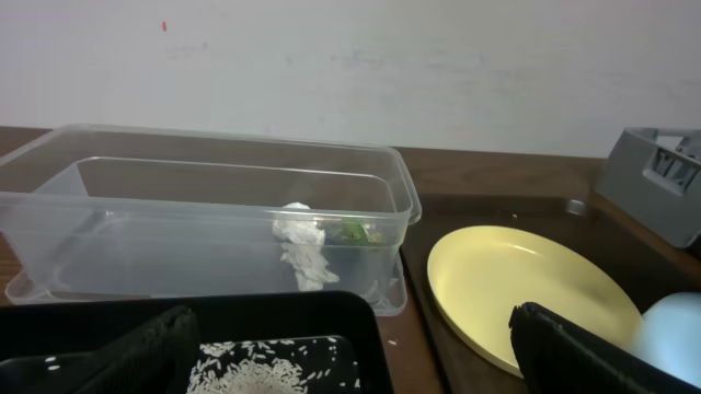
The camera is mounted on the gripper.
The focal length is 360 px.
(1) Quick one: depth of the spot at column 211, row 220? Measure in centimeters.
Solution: 24cm.
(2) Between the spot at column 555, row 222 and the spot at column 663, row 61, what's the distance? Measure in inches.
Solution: 15in.
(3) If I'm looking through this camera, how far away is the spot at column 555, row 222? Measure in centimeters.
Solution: 45cm.
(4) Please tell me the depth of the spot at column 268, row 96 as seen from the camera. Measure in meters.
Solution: 0.56m.
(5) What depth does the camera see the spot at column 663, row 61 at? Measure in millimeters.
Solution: 591mm.
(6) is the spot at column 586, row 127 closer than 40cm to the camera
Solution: Nope.
